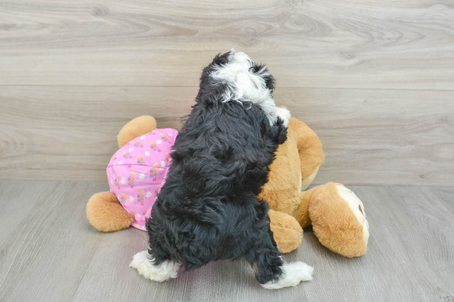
Q1. What's the brown teddy bear located at (279, 192)'s width? Tell me briefly.
A1. Somewhere near 196 millimeters.

Q2. Give the true size of the pink diaper located at (141, 172) along its longest axis. Tell me briefly.
A2. It's about 152 millimeters long.

Q3. Of the black and white puppy located at (223, 180) and the brown teddy bear located at (279, 192), which lies nearer to the camera? Tell me briefly.
A3. The black and white puppy, I think.

Q4. I'd like the distance from the camera to the pink diaper located at (141, 172). Tell me briefly.
A4. It's roughly 607 millimeters from the lens.

